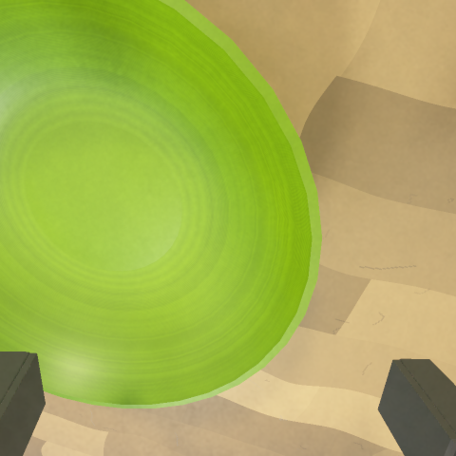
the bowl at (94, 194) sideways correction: 5.1 centimetres left.
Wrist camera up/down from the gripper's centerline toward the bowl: Up.
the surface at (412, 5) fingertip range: 13.4 centimetres.
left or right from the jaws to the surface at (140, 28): Left.
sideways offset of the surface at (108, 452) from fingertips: 7.1 centimetres left.
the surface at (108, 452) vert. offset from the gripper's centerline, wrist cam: 19.2 centimetres down.
